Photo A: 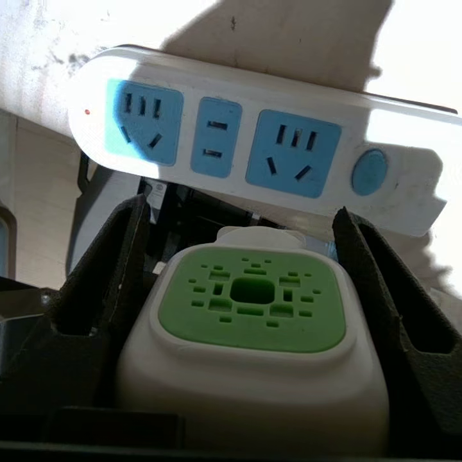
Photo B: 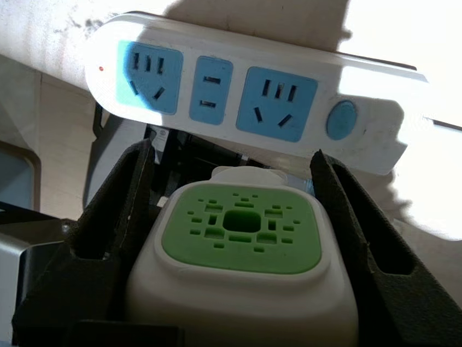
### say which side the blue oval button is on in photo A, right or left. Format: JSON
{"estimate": "right"}

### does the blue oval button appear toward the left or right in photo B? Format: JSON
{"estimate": "right"}

